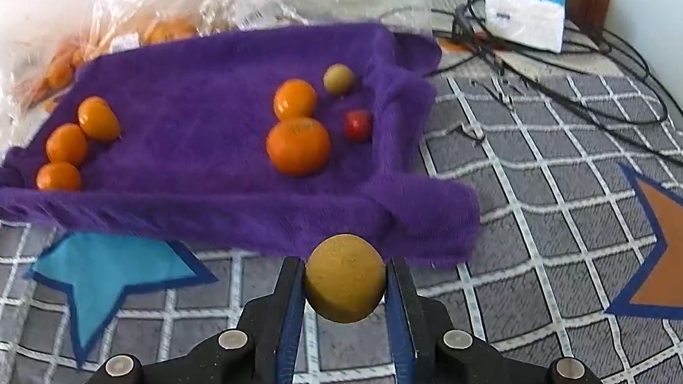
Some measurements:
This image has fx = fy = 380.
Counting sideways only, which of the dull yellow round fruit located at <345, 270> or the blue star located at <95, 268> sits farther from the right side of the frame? the blue star
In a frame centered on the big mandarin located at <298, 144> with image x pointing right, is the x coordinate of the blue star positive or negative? negative
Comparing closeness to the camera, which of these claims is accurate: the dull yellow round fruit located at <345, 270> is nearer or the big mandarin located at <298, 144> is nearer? the dull yellow round fruit is nearer
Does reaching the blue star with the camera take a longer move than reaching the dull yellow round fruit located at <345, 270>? yes
